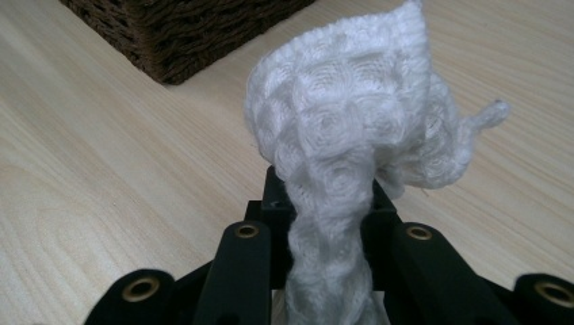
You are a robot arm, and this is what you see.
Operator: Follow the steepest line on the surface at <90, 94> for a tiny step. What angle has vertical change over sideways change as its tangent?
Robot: 0°
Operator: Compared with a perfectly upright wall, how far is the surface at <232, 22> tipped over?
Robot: 1°
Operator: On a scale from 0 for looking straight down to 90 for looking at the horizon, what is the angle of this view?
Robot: 30°
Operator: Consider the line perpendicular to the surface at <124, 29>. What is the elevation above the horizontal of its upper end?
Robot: 0°
